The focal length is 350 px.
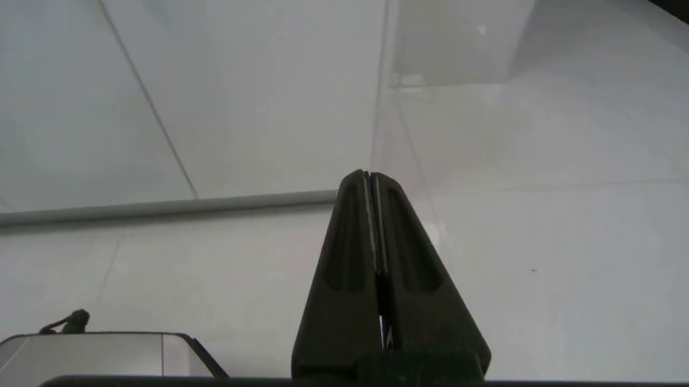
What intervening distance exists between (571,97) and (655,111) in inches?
10.02

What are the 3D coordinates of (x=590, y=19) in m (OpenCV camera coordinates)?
(1.054, -0.765, 1.511)

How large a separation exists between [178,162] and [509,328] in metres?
0.74

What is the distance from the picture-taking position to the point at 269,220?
845 mm

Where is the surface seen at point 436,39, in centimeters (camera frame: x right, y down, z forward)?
(29.9, -51.9, 115.7)

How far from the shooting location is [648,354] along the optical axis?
683mm

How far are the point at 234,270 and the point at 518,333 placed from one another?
597mm

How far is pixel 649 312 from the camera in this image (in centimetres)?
73.4

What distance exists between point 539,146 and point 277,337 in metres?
0.89

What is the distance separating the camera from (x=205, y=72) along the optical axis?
554 mm

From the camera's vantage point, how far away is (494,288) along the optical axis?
76.0 centimetres

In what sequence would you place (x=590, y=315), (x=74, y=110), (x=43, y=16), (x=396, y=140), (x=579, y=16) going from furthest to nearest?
(x=579, y=16), (x=396, y=140), (x=590, y=315), (x=74, y=110), (x=43, y=16)

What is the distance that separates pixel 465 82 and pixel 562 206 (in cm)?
56.6

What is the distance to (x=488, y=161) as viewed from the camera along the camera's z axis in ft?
3.25

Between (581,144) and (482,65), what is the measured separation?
43.0 cm

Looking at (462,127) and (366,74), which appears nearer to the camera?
(366,74)

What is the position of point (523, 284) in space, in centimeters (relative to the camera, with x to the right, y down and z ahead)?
(38.6, 19.1, 76.7)

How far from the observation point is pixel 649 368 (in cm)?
66.6

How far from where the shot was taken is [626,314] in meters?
0.73

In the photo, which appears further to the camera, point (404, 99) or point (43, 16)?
point (404, 99)

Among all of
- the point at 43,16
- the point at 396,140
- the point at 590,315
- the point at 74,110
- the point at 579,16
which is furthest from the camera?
the point at 579,16

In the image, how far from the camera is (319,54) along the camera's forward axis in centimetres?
55.2

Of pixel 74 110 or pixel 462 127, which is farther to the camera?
pixel 462 127
